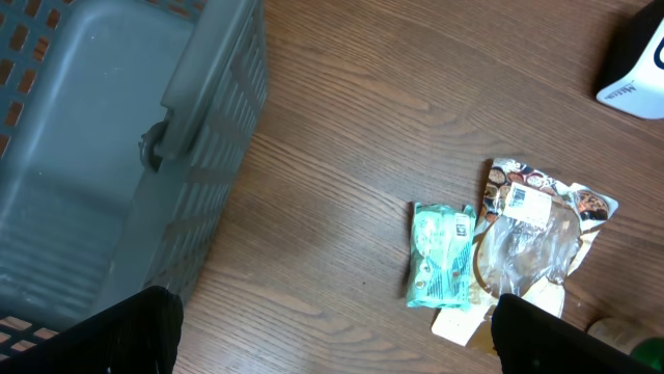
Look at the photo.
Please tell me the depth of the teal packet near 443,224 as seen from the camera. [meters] 0.389 m.
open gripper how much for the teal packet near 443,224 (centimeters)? 7.0 cm.
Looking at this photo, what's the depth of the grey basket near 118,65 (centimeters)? 38.0 cm.
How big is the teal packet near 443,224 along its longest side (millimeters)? 115 mm.
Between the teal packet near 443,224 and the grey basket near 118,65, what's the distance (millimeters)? 414 mm.
